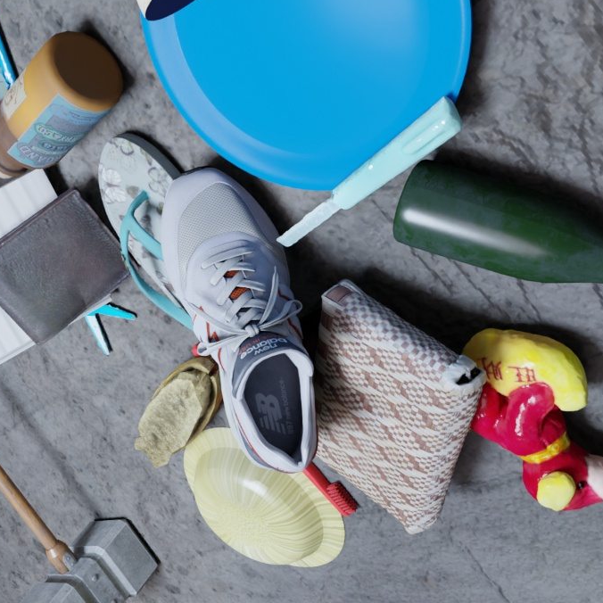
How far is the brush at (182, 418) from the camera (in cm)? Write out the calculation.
Opposite edges: (135, 449), (217, 367)
Physical span parallel to the image plane ≈ 11.2 cm
Span in pixels = √((217 - 135)² + (449 - 367)²) = 116 px
Focal length ≈ 820 px
Depth = focal length × physical span / span in pixels = 820 × 11.2 / 116 = 79.2 cm
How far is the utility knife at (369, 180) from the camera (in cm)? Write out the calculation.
Opposite edges: (288, 246), (455, 107)
Physical span parallel to the image plane ≈ 14.1 cm
Span in pixels = √((455 - 288)² + (246 - 107)²) = 217 px
Depth = focal length × physical span / span in pixels = 820 × 14.1 / 217 = 53.3 cm
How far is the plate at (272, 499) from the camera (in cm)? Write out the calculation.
Opposite edges: (183, 454), (341, 549)
Physical span parallel to the image plane ≈ 18.6 cm
Span in pixels = √((341 - 183)² + (549 - 454)²) = 184 px
Depth = focal length × physical span / span in pixels = 820 × 18.6 / 184 = 82.9 cm
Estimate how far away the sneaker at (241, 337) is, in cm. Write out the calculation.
Opposite edges: (190, 170), (303, 471)
Physical span parallel to the image plane ≈ 22.9 cm
Span in pixels = √((303 - 190)² + (471 - 170)²) = 322 px
Depth = focal length × physical span / span in pixels = 820 × 22.9 / 322 = 58.3 cm
